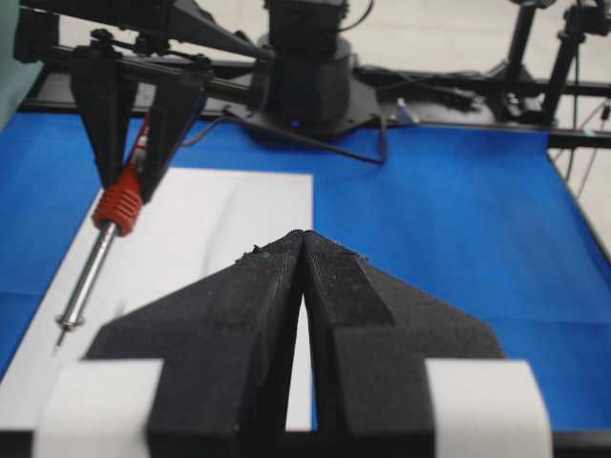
<question>82 centimeters — is the point at x=424, y=235 closer than that to the camera?</question>
<answer>Yes</answer>
<question>Need the farther of the point at x=235, y=385 and the point at x=381, y=238 from the camera.</question>
<answer>point at x=381, y=238</answer>
<question>Is the camera more than 18 centimeters away from the point at x=96, y=34?</question>
<answer>Yes</answer>
<question>How much distance lies between the point at x=283, y=81 and the point at x=235, y=385, point to point? Measure in cm. Digits only.</question>
<answer>67.4</answer>
<question>Is the separation between the point at x=161, y=254 and the camera under 30 centimeters?</question>
<answer>No</answer>
